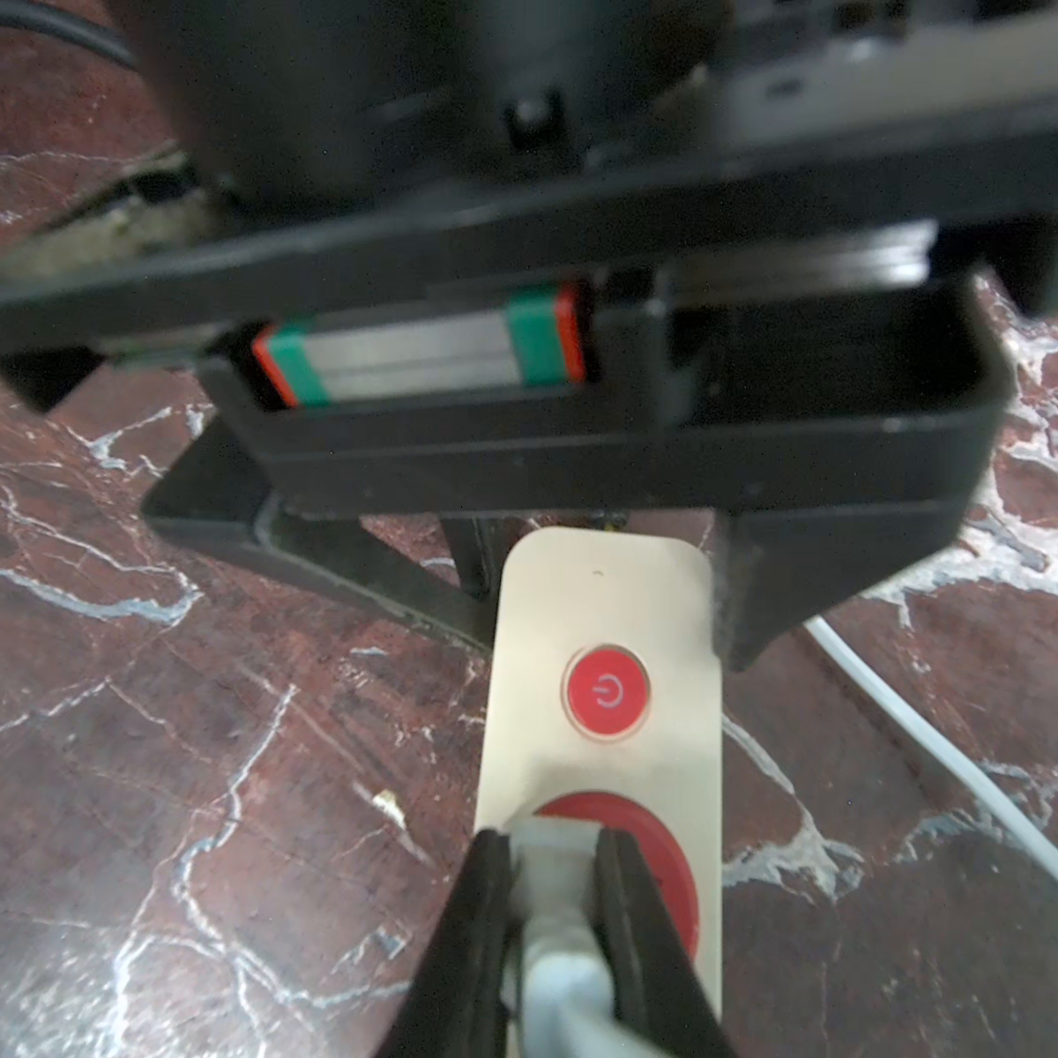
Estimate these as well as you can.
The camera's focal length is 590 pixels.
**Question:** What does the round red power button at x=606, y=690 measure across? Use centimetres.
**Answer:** Probably around 1.6 centimetres.

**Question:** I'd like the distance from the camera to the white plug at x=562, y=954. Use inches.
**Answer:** Looks like 2.6 inches.

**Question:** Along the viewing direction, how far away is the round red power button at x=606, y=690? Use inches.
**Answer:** Roughly 4.5 inches from the viewpoint.

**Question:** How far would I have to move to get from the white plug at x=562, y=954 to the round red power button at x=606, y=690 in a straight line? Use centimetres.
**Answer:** That's roughly 5.1 centimetres.

